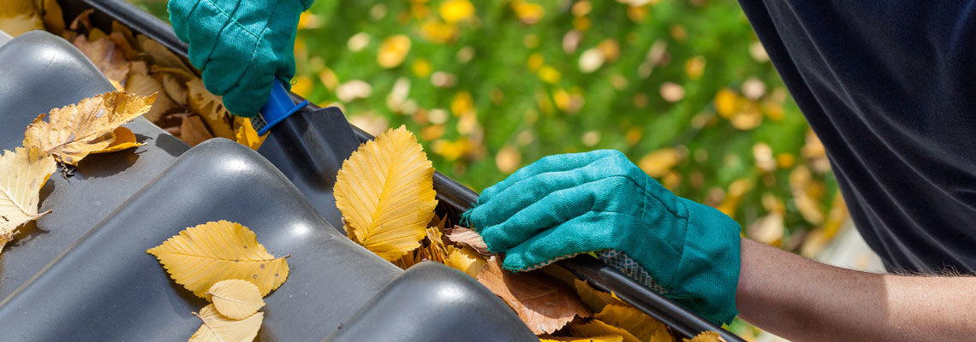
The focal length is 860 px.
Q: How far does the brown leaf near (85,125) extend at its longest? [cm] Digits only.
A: 10.2
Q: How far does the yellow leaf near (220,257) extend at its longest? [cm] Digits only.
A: 9.1
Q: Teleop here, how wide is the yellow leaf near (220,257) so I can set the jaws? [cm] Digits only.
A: 5.0
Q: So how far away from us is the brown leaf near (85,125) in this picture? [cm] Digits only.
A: 63.0
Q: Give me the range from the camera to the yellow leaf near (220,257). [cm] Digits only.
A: 55.6
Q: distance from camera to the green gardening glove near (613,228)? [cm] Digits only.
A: 61.5
